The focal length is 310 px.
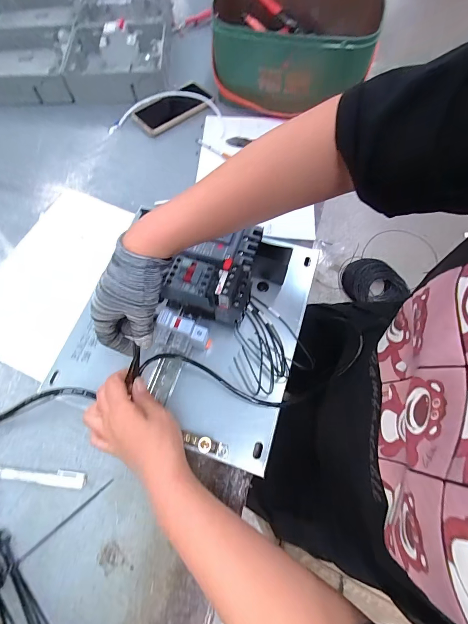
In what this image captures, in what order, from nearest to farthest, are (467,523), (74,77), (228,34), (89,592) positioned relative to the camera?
1. (467,523)
2. (89,592)
3. (228,34)
4. (74,77)

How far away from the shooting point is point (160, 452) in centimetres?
30.7

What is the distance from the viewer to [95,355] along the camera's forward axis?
42.0 centimetres

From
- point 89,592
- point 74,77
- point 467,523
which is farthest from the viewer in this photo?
point 74,77

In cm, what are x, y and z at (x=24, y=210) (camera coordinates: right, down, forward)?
(-36.6, -17.6, 52.6)

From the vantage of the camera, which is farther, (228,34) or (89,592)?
(228,34)

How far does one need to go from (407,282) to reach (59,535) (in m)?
1.192

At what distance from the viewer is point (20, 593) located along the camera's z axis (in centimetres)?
33.1

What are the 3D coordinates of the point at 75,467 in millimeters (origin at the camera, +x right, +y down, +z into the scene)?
(-195, 190, 379)

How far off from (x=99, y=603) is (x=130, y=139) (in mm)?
702

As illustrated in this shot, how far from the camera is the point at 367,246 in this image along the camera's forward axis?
1.171 m

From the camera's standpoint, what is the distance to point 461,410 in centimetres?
18.8

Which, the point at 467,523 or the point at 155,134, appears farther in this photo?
the point at 155,134

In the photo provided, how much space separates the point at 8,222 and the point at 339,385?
59.1 cm

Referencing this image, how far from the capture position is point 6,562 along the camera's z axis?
1.114ft

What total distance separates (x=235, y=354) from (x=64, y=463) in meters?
0.251

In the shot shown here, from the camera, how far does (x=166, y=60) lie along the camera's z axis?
64.1 cm

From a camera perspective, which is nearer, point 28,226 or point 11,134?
point 28,226

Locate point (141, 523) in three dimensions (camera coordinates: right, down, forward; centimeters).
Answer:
(-10.6, 24.0, 35.3)

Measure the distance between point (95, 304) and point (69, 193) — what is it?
1.080ft

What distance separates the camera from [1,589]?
0.328 meters

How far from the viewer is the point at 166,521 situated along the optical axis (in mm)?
282

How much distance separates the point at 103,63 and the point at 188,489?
849mm
